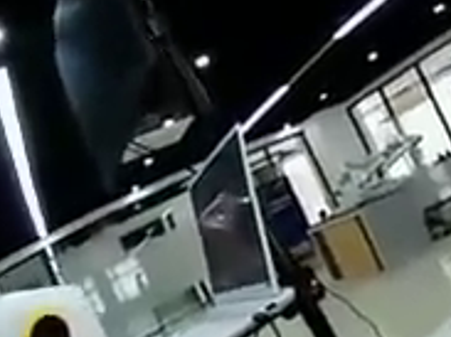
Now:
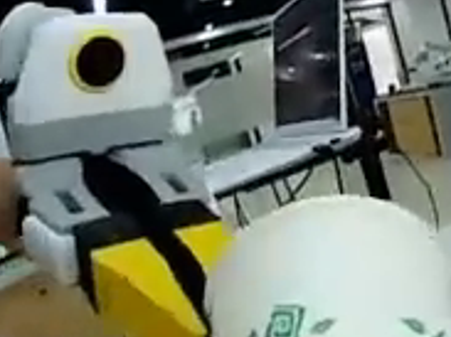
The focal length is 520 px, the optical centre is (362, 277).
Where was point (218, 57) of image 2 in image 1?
[150, 216]
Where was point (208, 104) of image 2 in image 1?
[150, 265]
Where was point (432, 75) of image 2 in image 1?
[358, 194]
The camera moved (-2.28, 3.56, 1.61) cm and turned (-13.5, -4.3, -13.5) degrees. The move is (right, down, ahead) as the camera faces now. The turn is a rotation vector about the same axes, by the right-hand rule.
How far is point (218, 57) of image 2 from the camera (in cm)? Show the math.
In image 1: (150, 216)
Lens distortion: too large to triangulate
Depth by eye ≈ 536.7 cm
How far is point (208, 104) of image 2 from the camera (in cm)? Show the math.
In image 1: (150, 265)
Lens distortion: too large to triangulate
Depth by eye ≈ 539.5 cm
